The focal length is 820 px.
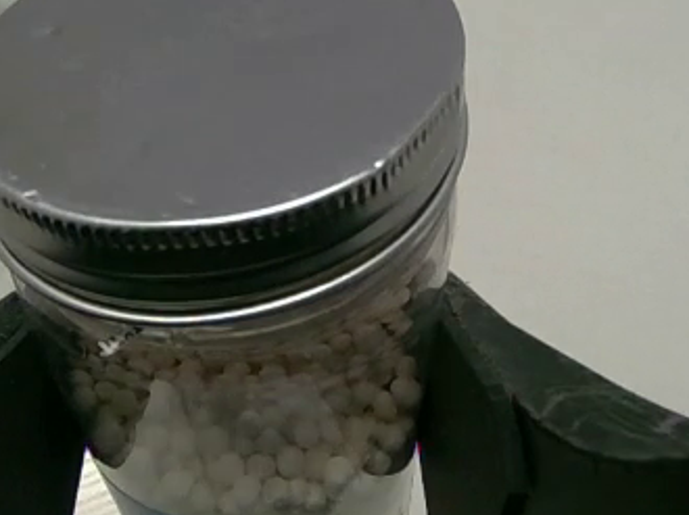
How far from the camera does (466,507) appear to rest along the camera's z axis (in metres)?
0.100

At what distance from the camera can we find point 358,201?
8.0 centimetres

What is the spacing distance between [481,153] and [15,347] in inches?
12.64

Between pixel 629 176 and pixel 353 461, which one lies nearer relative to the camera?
pixel 353 461

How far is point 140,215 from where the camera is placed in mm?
75

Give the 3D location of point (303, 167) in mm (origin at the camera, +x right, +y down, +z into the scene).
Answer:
(-4, -9, 79)

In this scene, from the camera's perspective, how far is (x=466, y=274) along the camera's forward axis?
0.371 meters

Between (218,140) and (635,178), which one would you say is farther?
(635,178)

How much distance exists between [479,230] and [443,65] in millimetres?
297

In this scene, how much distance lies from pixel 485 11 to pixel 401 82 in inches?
14.48

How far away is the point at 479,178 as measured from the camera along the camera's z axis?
390mm

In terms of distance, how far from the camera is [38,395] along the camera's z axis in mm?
107

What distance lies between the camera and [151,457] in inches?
4.27

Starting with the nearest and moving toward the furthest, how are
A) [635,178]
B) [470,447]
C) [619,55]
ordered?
[470,447] < [635,178] < [619,55]

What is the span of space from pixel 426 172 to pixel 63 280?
0.130 feet

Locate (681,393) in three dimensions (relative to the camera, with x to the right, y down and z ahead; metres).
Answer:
(0.143, 0.057, 0.367)

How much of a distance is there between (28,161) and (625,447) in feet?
0.199

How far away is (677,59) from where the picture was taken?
438mm

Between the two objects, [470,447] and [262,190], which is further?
[470,447]

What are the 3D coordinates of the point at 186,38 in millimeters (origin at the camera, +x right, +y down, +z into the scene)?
(-18, -25, 91)

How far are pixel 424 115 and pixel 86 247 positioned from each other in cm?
3.6

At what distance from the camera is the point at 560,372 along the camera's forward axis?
9.5 cm

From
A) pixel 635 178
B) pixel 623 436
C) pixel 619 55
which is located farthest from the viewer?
pixel 619 55
